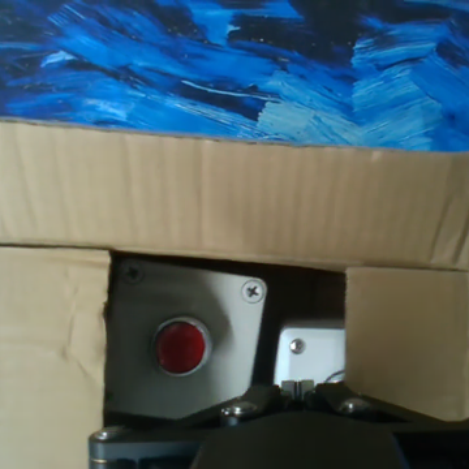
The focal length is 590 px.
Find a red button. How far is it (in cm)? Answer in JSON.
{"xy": [181, 344], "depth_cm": 28.2}
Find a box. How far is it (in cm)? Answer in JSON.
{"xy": [86, 193], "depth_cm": 22.6}
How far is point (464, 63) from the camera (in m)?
0.40
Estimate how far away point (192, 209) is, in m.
0.23
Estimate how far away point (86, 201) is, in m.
0.23
